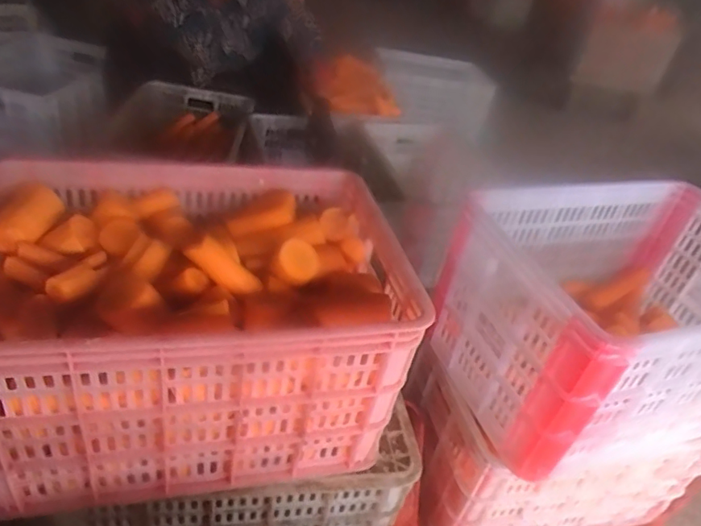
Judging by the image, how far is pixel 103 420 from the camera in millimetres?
540

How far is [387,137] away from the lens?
1697mm

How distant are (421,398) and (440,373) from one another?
82mm

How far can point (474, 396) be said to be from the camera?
0.83m

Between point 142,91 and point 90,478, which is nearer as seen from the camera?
point 90,478

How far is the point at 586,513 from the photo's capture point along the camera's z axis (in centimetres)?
96.2

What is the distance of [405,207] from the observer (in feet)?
4.39

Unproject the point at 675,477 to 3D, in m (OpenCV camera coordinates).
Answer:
(0.561, 0.370, 0.941)

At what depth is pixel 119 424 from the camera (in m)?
0.55

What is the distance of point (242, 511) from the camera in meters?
0.71

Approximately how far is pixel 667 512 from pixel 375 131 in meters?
1.21

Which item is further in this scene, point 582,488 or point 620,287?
point 620,287

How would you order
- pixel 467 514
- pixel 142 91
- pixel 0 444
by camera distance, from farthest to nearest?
pixel 142 91 → pixel 467 514 → pixel 0 444

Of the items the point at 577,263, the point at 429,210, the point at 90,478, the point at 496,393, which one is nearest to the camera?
the point at 90,478

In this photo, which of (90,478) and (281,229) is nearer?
(90,478)

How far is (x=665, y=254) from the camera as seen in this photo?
3.285ft

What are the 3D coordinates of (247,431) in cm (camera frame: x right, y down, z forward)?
(-11.9, 19.4, 61.3)

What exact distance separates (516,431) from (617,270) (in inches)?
17.15

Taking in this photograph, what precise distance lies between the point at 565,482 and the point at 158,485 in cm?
61.4

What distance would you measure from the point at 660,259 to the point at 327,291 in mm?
696

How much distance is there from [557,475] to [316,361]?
1.585 ft

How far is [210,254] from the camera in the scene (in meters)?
0.60

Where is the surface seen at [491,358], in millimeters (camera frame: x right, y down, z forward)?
(208, 140, 795)
